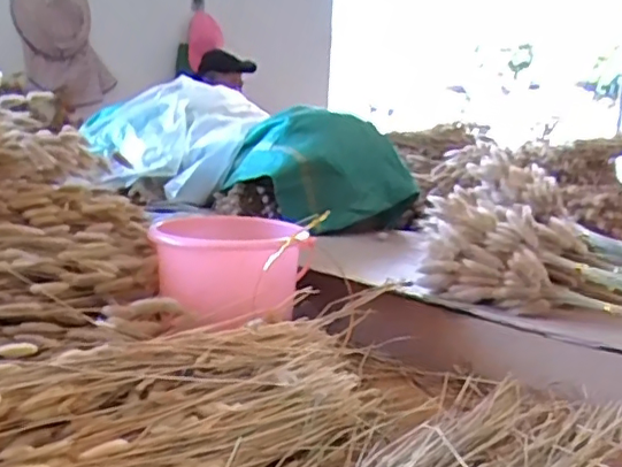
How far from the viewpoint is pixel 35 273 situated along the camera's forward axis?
790 mm

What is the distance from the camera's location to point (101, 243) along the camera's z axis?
0.889 meters

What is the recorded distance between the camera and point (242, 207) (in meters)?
1.470

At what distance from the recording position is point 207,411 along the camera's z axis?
25.43 inches

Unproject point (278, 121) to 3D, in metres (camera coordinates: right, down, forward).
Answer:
(-0.067, -0.234, 1.382)

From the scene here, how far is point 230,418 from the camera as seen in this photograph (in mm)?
639

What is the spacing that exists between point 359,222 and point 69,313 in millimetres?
780

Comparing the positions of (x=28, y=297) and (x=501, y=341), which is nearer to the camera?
(x=28, y=297)

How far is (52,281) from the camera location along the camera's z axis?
0.811 m

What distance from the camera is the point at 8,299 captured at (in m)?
0.762

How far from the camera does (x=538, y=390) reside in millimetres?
834

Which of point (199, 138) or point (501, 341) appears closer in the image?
point (501, 341)

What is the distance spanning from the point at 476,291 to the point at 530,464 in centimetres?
29.2

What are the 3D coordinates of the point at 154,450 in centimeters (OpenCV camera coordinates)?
(-13.5, 18.7, 57.4)

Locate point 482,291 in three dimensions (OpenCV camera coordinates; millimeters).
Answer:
(232, 79, 900)

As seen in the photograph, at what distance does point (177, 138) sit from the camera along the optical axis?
1573mm

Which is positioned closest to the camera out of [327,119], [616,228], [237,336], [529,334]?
[237,336]

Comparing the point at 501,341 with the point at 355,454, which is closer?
the point at 355,454

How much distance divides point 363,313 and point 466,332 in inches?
5.74

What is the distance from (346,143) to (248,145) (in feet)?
0.719

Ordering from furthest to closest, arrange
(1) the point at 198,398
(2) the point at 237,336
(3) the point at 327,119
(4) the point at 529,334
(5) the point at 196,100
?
(5) the point at 196,100
(3) the point at 327,119
(4) the point at 529,334
(2) the point at 237,336
(1) the point at 198,398

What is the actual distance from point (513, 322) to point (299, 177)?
1.967 ft

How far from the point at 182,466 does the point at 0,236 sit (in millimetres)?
409
